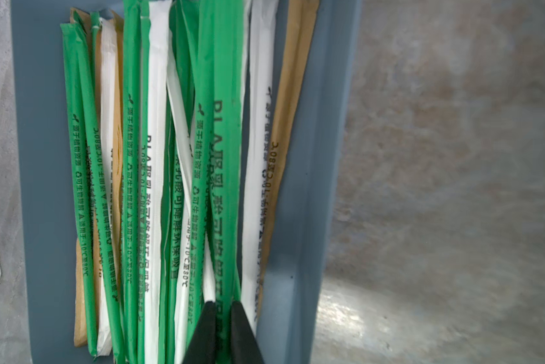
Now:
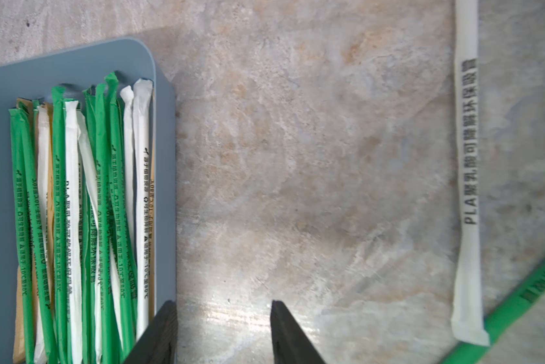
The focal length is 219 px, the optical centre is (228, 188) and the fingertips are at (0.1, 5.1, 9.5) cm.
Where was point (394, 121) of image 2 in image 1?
out of view
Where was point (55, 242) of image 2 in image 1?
[124, 218]
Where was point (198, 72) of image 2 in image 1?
out of view
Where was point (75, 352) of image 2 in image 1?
[148, 359]
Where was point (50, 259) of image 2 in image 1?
[116, 238]
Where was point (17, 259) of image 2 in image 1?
[76, 231]
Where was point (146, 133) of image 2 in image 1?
[271, 61]
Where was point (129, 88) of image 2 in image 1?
out of view
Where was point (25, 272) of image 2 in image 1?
[85, 249]
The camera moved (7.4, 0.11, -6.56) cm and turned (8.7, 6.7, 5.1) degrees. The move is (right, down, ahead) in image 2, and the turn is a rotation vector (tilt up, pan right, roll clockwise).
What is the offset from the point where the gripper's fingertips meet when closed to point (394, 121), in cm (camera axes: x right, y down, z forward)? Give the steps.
Match in image 1: out of view, so can't triangulate
Depth ~ 14.4 cm
Right of the camera ~ 11.0 cm
Down from the camera ~ -4.1 cm
From the fingertips = (right, down, depth) - fingertips = (11.0, -4.1, 14.4) - (0.1, 5.1, 9.5) = (10.9, -9.2, 4.9) cm
Between the fingers? no
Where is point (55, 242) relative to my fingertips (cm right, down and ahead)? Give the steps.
Match in image 1: (124, 218)
Lens distortion: small
Corrected for the turn = (124, 218) rotated by (-8.7, -6.7, -5.1) degrees = (91, 268)
Shift in x = 91 - 55 = 36 px
Pixels from centre = 91 - 228 = -137 px
Depth = (focal length * move right - pixels from centre * move ahead) / shift = (219 * 7.4 - (-137) * (-6.56)) / 36 = (1620.6 - 898.72) / 36 = 721.88 / 36 = 20.1 cm
Right of the camera ~ -15.9 cm
Down from the camera ~ 4.6 cm
From the fingertips = (right, down, depth) - fingertips = (-15.9, 4.6, 20.1) - (0.1, 5.1, 9.5) = (-16.0, -0.5, 10.6) cm
Between the fingers? no
